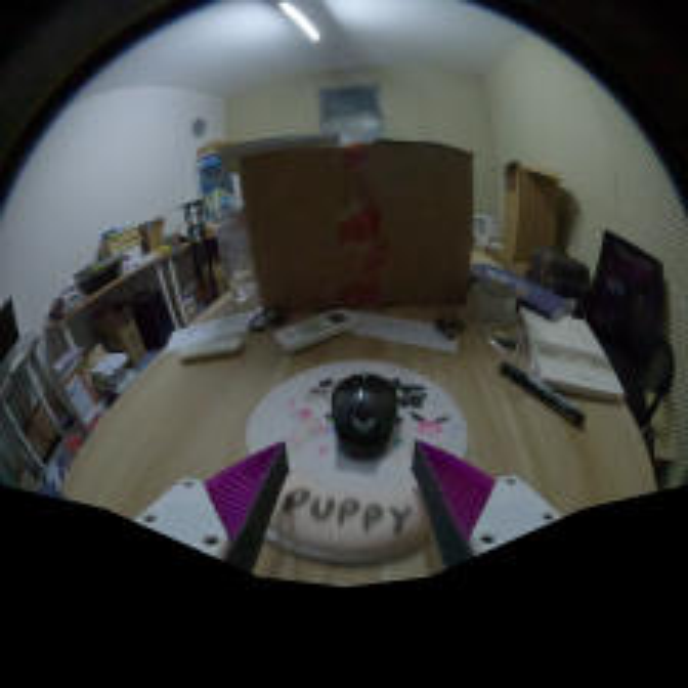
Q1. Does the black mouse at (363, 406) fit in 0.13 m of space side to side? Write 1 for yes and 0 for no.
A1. 1

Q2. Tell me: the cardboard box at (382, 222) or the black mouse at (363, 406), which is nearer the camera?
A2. black mouse

